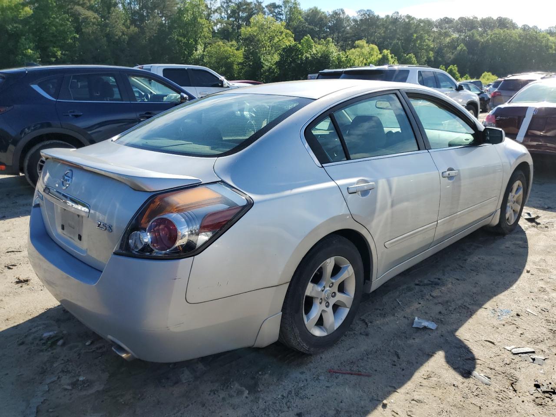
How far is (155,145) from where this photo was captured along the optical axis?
275 centimetres

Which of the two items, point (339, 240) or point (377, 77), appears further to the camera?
point (377, 77)

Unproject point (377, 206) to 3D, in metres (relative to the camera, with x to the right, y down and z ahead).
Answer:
(0.60, -0.01, 2.80)

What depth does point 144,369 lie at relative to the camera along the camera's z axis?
2611 mm

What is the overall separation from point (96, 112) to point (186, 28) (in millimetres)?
60098

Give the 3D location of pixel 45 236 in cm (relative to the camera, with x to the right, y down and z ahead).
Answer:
(-135, 16, 268)

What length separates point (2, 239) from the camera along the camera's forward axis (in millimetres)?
4605

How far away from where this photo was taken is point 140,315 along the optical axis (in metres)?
2.00

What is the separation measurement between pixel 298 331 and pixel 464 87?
15091 mm

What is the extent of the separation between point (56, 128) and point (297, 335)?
5036 millimetres

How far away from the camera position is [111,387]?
8.05 ft

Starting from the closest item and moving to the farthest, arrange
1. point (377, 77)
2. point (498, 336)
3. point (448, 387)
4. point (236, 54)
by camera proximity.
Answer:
point (448, 387), point (498, 336), point (377, 77), point (236, 54)

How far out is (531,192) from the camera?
21.7ft

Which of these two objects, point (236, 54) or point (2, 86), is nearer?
point (2, 86)

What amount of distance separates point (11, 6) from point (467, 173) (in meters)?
57.1

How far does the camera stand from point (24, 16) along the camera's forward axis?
159 ft

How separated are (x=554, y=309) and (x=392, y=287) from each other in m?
1.14

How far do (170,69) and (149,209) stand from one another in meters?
11.4

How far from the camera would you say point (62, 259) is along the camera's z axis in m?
2.44

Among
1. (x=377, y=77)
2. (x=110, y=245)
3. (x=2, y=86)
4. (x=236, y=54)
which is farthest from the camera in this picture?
(x=236, y=54)

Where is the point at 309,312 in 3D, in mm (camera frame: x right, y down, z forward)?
(180, 584, 2600)

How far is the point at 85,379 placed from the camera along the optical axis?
2.52m

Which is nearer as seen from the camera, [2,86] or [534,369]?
[534,369]
